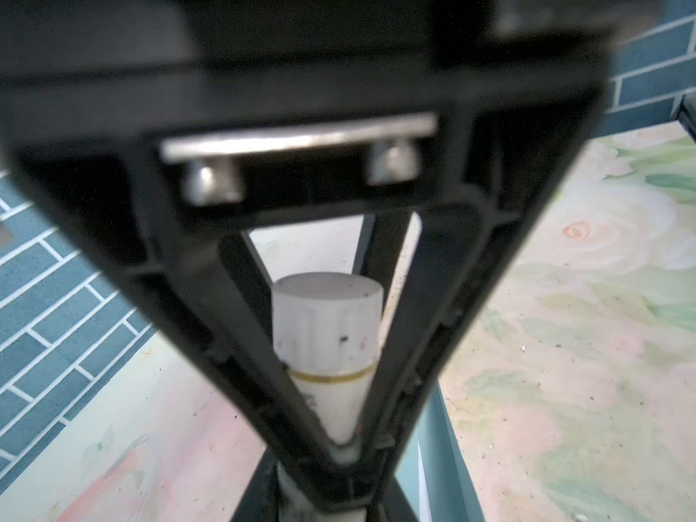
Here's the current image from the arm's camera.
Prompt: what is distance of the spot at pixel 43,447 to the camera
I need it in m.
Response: 0.371

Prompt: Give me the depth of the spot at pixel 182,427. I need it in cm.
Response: 30.9

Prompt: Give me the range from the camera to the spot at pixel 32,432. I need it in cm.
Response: 36.3

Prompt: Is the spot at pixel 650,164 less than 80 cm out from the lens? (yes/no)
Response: yes

